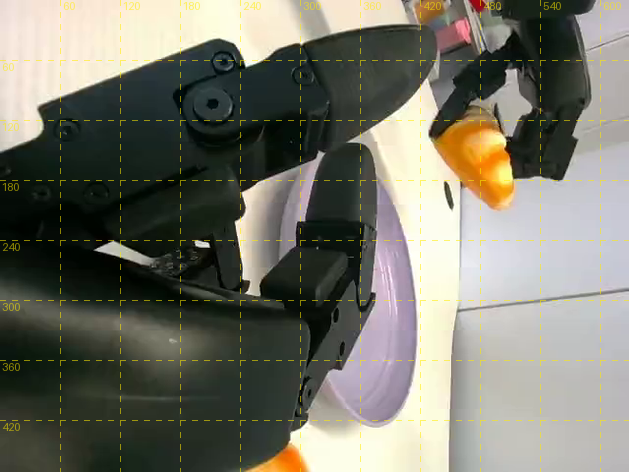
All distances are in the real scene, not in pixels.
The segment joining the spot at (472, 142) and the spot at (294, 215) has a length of 7 inches.
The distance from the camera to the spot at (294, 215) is 10 inches.
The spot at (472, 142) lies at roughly 13 inches from the camera.
